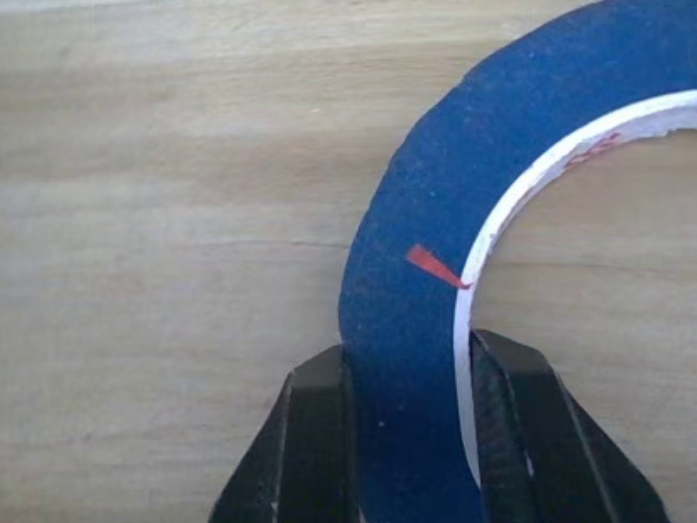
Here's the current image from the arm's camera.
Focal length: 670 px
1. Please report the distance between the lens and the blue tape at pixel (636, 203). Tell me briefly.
Its depth is about 109 mm.
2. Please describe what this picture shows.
The picture shows a roll of blue tape with a white inner core and a small red mark on its side, positioned between two black gripper jaws above a pale wood-grain surface.
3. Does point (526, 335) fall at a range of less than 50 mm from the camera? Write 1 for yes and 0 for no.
0
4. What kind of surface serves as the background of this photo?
The background is a light-coloured surface with a wood-grain appearance.
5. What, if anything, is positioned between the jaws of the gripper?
The side of a roll of blue tape.
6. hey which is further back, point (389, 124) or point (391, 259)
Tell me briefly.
point (389, 124)
